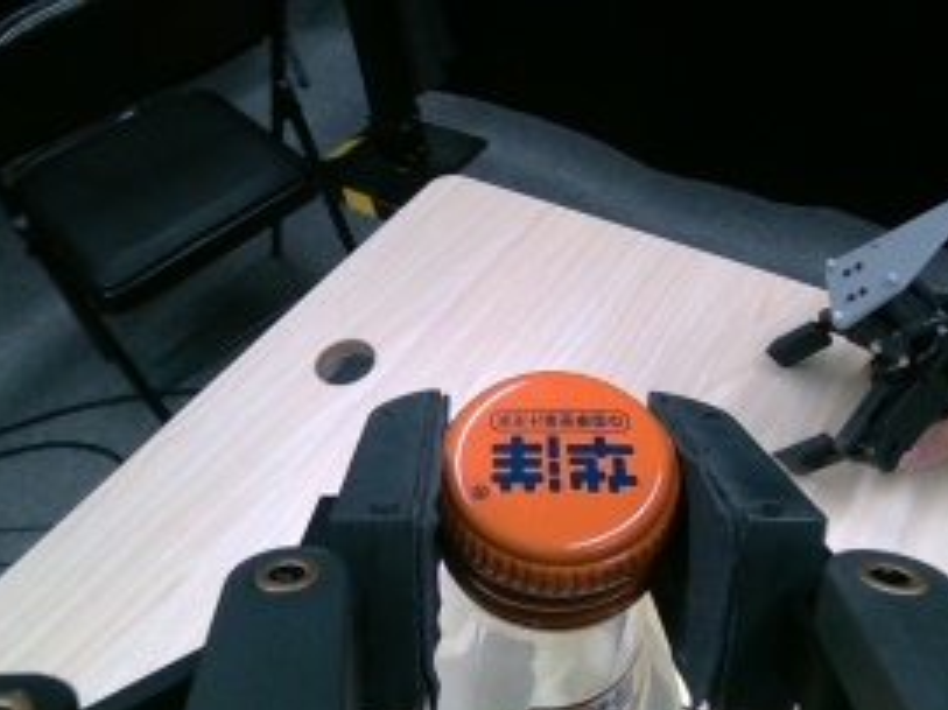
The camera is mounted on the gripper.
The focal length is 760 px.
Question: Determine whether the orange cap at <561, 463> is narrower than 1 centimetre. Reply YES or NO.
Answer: NO.

